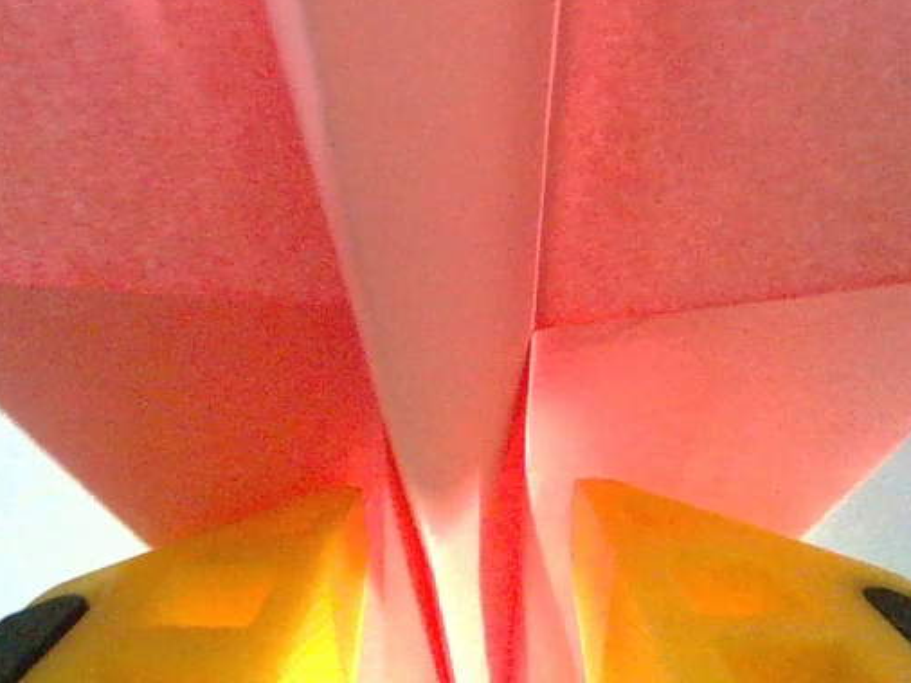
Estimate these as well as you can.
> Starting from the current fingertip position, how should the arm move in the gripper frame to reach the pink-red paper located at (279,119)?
Left 2.4 cm, up 4.8 cm, forward 2.1 cm.
